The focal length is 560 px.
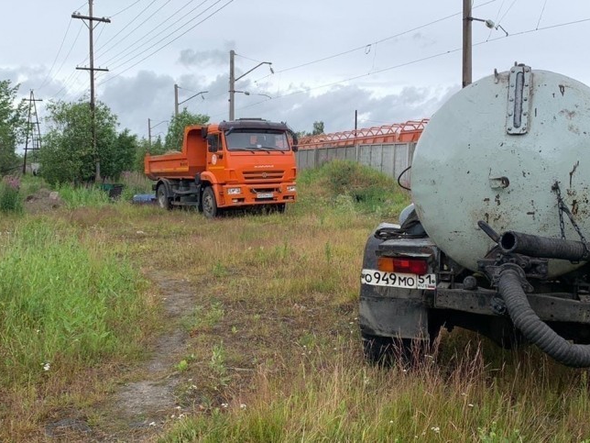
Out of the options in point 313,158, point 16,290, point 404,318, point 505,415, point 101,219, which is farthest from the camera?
point 313,158

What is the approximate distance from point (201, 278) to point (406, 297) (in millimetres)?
4527

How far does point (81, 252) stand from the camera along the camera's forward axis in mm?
6585

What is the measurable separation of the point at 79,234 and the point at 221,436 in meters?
9.22

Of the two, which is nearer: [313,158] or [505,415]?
[505,415]

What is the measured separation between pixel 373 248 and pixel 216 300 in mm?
3026

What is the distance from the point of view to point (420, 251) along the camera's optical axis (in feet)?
11.3

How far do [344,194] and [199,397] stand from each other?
52.9 ft

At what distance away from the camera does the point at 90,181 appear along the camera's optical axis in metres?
26.9

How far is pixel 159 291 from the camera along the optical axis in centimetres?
677

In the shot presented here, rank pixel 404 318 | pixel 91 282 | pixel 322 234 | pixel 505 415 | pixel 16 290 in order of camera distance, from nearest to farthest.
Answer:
1. pixel 505 415
2. pixel 404 318
3. pixel 16 290
4. pixel 91 282
5. pixel 322 234

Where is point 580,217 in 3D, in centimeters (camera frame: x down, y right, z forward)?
(-2, 151, 294)

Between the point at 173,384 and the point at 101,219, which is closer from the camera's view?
the point at 173,384

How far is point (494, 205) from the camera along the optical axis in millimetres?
3043

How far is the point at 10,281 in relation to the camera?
4.76 meters

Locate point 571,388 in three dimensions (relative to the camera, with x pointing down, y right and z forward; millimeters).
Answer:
(1028, 1704, 3424)

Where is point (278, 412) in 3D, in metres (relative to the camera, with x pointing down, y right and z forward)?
(0.95, -0.08, 2.80)

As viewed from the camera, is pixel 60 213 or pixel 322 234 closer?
pixel 322 234

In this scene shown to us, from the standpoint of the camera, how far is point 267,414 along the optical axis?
2.82 meters

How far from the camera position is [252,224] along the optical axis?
1298cm

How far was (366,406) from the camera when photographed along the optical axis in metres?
2.95

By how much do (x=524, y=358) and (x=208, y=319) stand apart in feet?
9.61

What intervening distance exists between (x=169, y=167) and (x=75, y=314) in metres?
13.2
